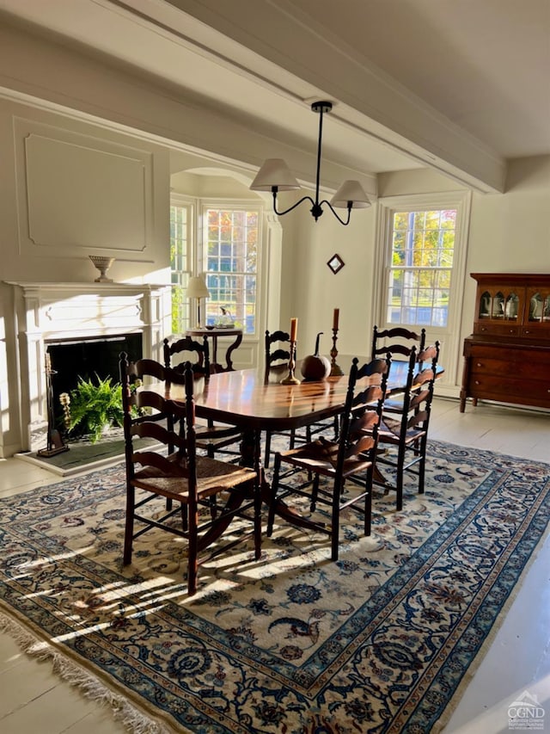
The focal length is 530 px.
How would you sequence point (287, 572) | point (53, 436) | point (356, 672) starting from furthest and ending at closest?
1. point (53, 436)
2. point (287, 572)
3. point (356, 672)

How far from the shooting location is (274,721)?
1716 millimetres

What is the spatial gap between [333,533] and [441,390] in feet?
14.5

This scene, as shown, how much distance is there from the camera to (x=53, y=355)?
14.8 feet

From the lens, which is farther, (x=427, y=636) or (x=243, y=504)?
(x=243, y=504)

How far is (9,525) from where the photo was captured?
9.80 ft

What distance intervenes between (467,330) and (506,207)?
4.83 feet

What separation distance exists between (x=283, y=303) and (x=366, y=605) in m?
5.36

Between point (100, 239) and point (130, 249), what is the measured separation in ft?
1.07

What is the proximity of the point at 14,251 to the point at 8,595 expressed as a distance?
2631 mm

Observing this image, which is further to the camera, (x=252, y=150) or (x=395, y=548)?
(x=252, y=150)

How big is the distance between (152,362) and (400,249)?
199 inches

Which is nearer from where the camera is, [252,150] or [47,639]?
[47,639]

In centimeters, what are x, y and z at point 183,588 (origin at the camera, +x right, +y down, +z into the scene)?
(-42, 102, 246)

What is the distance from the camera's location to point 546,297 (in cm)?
561

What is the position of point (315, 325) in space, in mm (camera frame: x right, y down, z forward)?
(584, -590, 7621)

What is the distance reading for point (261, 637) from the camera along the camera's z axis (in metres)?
2.13

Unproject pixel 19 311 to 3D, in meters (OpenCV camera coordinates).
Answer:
(-1.94, -0.42, 4.05)

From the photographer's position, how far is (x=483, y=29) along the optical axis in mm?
2932

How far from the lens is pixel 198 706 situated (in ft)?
5.80

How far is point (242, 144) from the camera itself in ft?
15.4

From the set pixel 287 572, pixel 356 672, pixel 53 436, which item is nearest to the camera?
pixel 356 672

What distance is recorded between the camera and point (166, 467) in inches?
95.2
